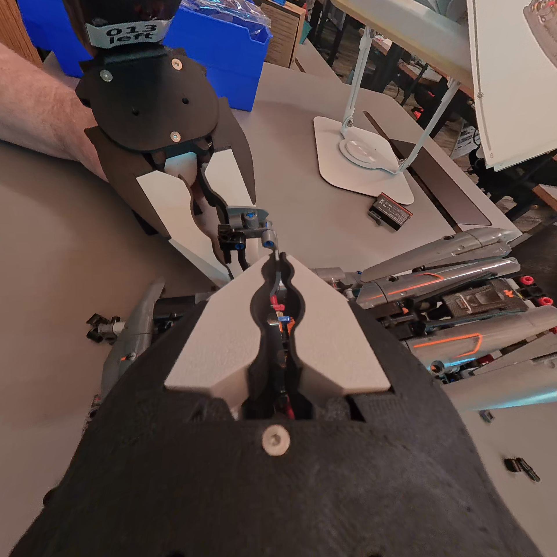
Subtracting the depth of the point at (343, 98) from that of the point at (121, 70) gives -44.2 centimeters.
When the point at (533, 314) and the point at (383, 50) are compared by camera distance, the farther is the point at (383, 50).
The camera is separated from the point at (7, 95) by 19.1 centimeters.
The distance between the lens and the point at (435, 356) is 14.2 centimeters.
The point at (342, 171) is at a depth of 37.6 centimeters.
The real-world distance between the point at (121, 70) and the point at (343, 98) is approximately 60.2 centimeters.
